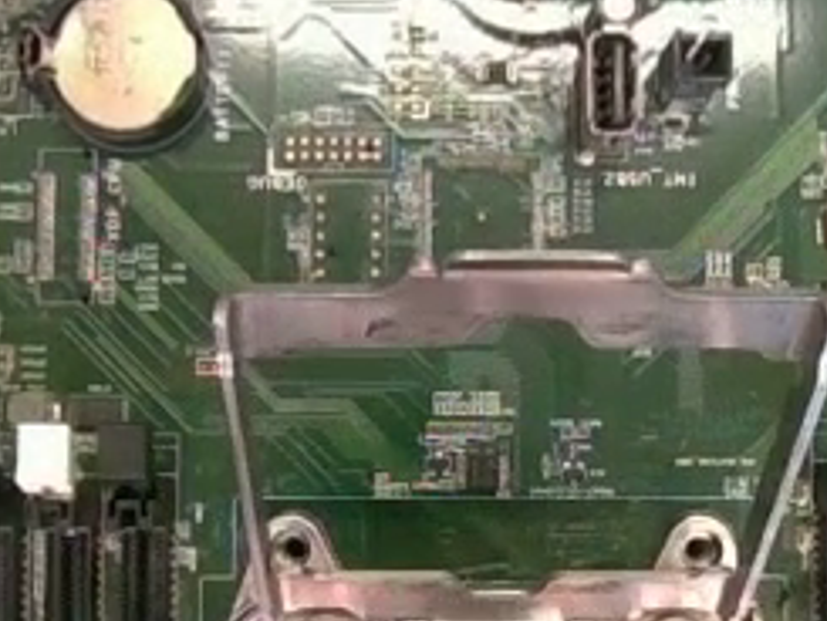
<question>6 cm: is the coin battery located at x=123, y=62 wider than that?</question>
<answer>No.</answer>
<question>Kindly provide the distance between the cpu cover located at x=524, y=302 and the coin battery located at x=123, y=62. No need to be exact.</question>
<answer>8 cm.</answer>
